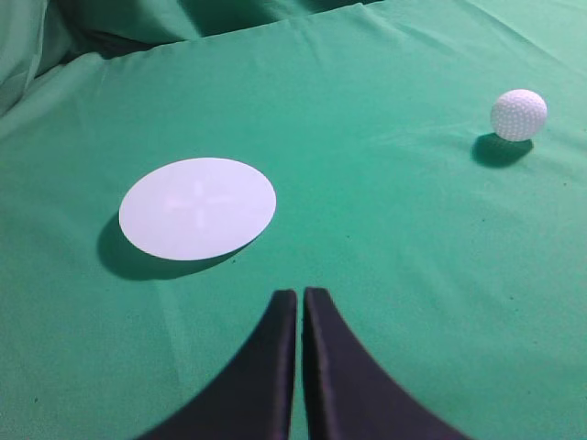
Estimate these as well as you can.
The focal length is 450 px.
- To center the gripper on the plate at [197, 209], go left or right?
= left
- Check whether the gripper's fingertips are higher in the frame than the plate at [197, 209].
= no
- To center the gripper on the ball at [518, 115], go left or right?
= right
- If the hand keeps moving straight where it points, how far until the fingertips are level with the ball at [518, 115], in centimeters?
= 24.5
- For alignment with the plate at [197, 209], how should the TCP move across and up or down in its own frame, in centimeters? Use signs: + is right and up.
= (-7.8, -5.5)
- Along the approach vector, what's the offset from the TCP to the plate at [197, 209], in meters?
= 0.222
